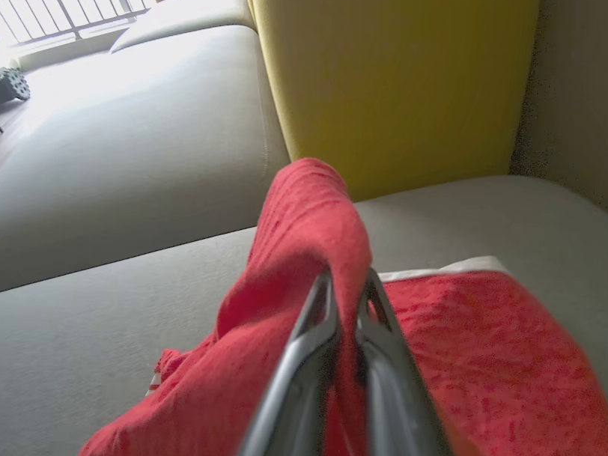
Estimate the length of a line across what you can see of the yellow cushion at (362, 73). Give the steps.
Physical size ≈ 29.4 cm
Opposite edges: (269, 73), (527, 73)
Size in pixels = 527 − 269 = 258 px
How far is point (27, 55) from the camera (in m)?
2.863
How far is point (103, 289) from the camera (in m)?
0.343
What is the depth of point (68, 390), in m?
0.261
